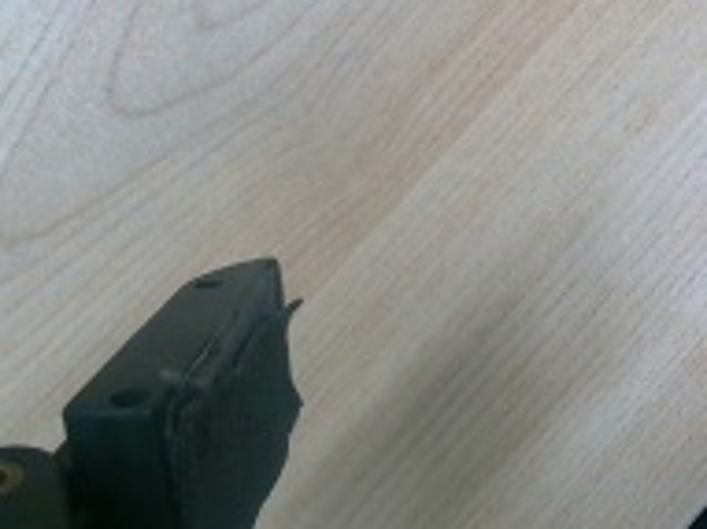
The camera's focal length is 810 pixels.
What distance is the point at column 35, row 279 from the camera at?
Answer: Roughly 15.2 cm
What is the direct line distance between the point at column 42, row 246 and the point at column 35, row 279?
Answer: Roughly 0.6 cm
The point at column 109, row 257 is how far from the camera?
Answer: Roughly 15.1 cm
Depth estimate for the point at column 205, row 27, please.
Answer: Roughly 15.2 cm
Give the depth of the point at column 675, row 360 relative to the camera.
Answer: Roughly 14.6 cm
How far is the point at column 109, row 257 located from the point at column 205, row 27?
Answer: Roughly 4.4 cm
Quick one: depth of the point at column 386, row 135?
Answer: Roughly 15.0 cm
